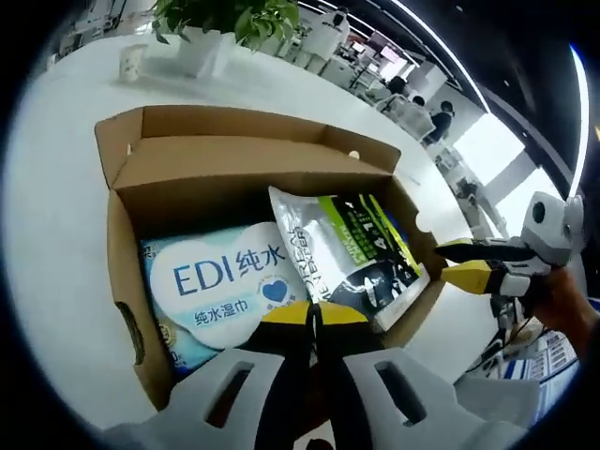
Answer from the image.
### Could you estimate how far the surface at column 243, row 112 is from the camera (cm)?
23.0 cm.

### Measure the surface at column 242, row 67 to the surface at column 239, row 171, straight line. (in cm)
roughly 56.5 cm

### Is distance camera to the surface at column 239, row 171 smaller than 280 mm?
yes

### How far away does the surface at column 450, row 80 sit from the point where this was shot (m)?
That's 3.862 m.

